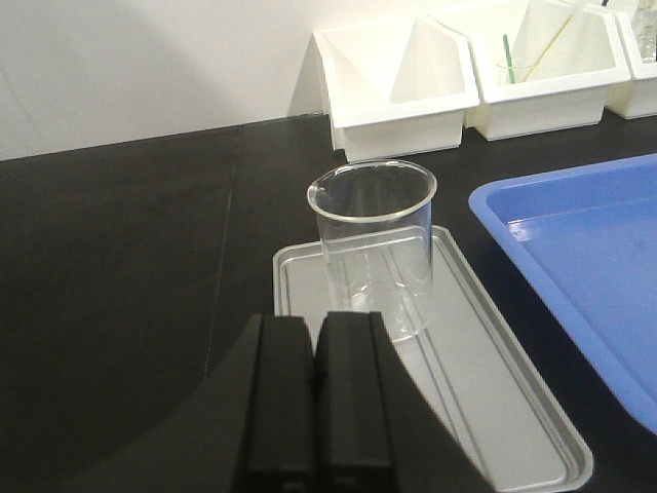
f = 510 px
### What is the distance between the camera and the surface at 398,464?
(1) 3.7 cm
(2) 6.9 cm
2

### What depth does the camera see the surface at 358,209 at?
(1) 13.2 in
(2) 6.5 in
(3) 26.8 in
1

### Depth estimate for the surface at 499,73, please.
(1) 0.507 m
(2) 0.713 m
2

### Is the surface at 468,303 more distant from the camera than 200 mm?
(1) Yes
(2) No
1

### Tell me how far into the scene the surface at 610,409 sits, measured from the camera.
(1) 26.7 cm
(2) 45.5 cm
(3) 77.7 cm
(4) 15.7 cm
1

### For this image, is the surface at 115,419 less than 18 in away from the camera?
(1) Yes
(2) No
1

